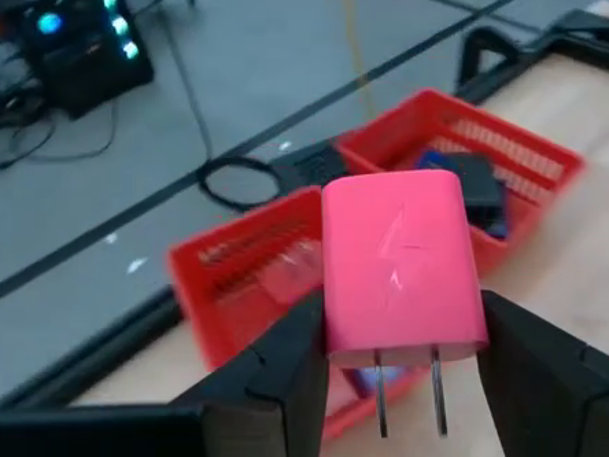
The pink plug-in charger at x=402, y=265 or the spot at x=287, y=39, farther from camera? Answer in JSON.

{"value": "spot at x=287, y=39"}

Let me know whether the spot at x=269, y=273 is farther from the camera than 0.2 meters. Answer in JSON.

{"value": true}

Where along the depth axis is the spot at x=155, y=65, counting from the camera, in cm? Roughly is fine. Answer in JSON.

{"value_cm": 244}

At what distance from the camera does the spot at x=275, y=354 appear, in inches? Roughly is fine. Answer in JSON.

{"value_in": 3}

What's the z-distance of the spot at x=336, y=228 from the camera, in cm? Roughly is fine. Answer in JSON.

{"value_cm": 11}

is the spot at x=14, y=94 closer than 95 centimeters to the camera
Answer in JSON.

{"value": false}

